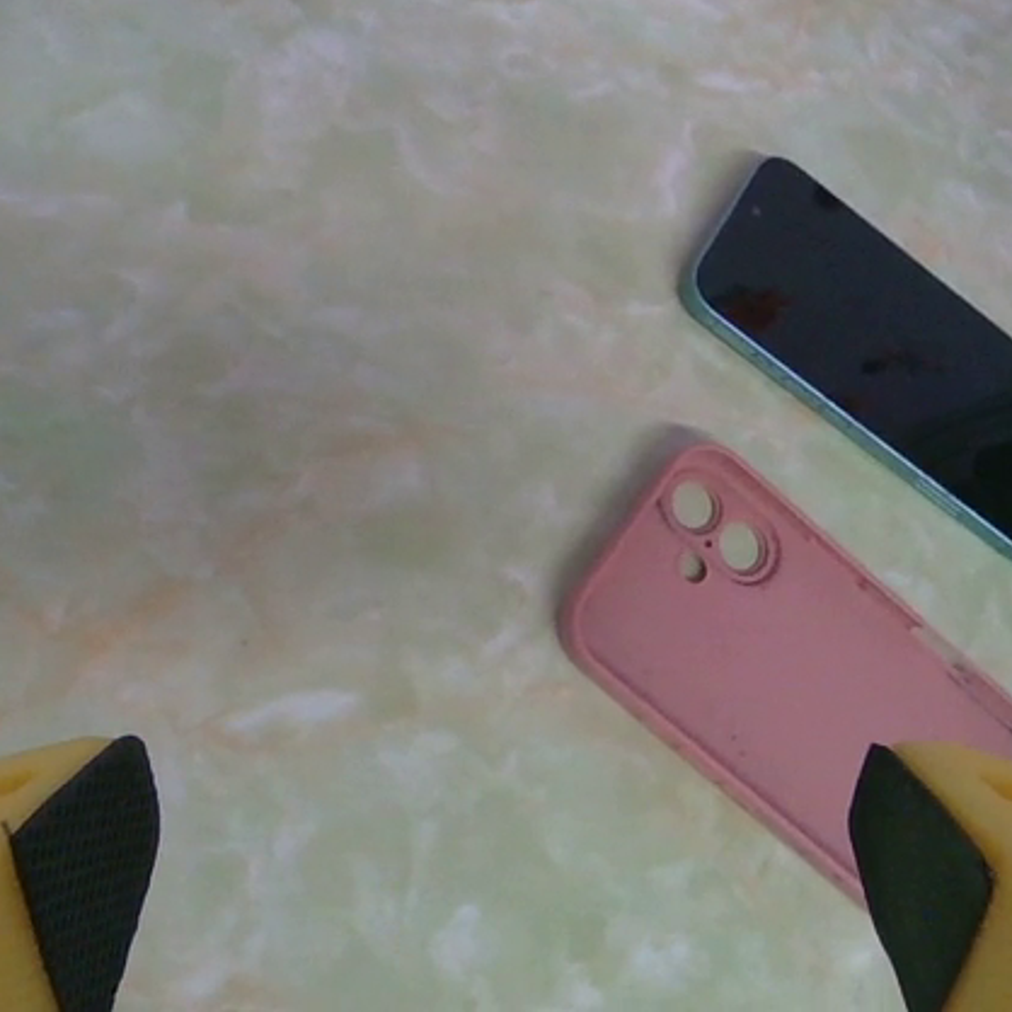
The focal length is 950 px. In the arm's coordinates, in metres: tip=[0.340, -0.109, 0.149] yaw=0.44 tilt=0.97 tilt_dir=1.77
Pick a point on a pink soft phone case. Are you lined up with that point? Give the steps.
Pink soft phone case: pixel (773, 671)
Going straight down, the gripper lands at: (308, 792)
Offset right in the image: about 0.121 m
Offset up in the image: about 0.035 m
Image right, in the arm's axes = (cos(yaw), sin(yaw)) = (cos(0.44), sin(0.44)) = (0.905, 0.426)
Image up, in the arm's axes = (-sin(yaw), cos(yaw)) = (-0.426, 0.905)
Move = offset right * image right + offset up * image up = 0.121 * (0.905, 0.426) + 0.035 * (-0.426, 0.905) = (0.095, 0.083) m
New position = tip + move = (0.340, -0.109) + (0.095, 0.083) = (0.435, -0.026) m
Length of the move = sqrt(0.095^2 + 0.083^2) = 0.126 m
Lined up (within 0.02 m)? 0.126 >= 0.02, so no
